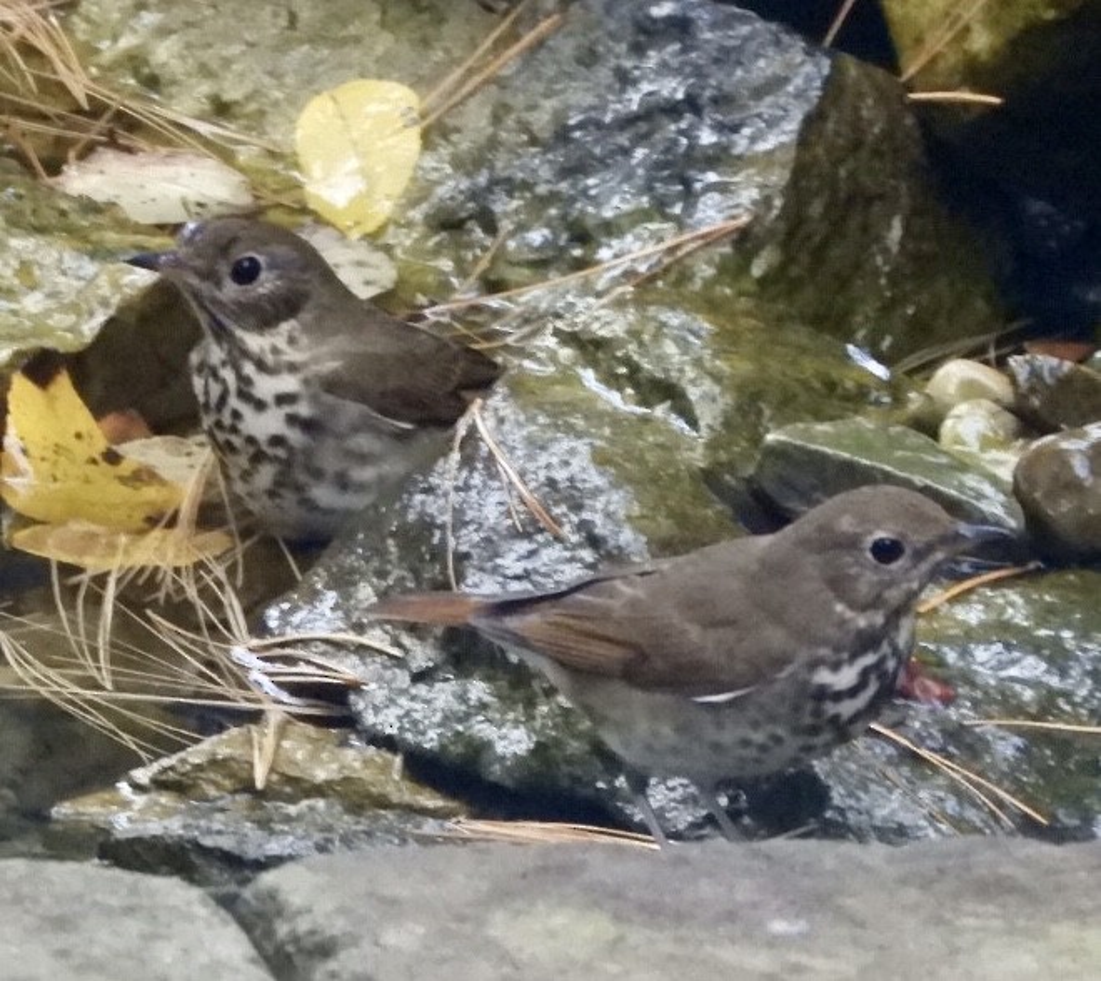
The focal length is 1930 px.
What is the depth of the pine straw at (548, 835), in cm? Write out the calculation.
Edge pixels: (440, 830), (653, 838)
Physical size ≈ 34.0 cm
Size in the image = √((653 − 440)² + (838 − 830)²) = 213 px
Distance from the camera = focal length × physical size ÷ size in the image = 1930 × 34.0 ÷ 213 = 308.1 cm
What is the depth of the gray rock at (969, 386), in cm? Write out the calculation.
Edge pixels: (924, 389), (1013, 384)
Physical size ≈ 19.8 cm
Size in the image = √((1013 − 924)² + (389 − 384)²) = 89 px
Distance from the camera = focal length × physical size ÷ size in the image = 1930 × 19.8 ÷ 89 = 429.4 cm
